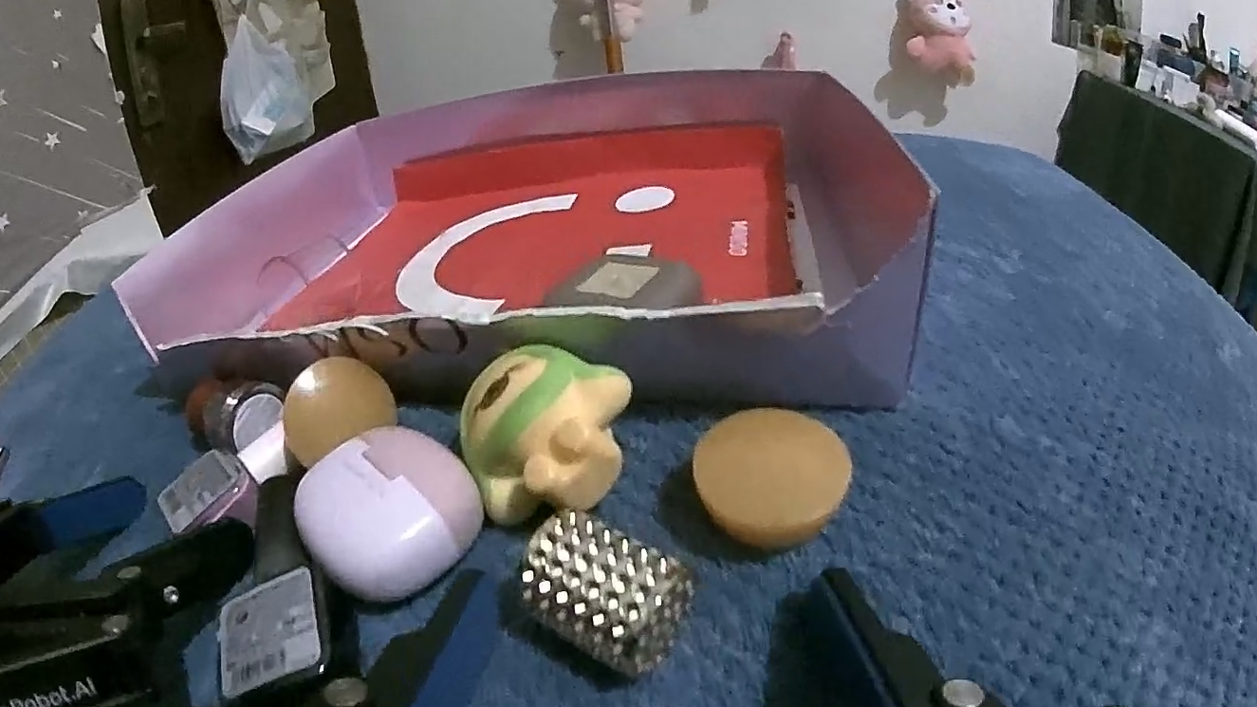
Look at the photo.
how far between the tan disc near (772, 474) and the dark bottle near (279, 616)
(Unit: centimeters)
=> That's roughly 12 centimeters.
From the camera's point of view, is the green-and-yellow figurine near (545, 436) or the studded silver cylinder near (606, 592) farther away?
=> The farther one is the green-and-yellow figurine.
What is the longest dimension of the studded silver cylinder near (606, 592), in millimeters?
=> It measures roughly 35 millimeters.
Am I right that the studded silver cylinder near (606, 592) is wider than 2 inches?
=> no
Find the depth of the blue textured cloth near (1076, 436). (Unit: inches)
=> The camera is 6 inches from the blue textured cloth near (1076, 436).
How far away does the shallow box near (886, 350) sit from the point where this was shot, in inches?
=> I'd say 6 inches.
